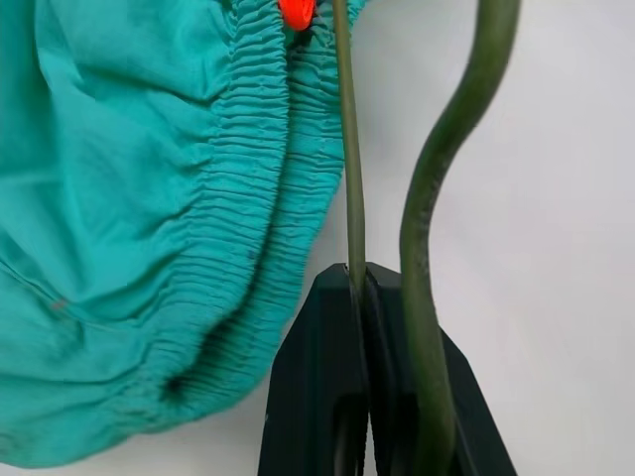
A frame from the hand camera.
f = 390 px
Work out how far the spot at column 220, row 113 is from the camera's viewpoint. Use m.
0.104 meters
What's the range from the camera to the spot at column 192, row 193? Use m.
0.102 meters
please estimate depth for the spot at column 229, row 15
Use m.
0.104 meters
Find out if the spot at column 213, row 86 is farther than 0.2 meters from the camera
No
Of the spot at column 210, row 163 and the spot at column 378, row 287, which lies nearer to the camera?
The spot at column 378, row 287
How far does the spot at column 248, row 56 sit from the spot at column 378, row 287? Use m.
0.071 meters
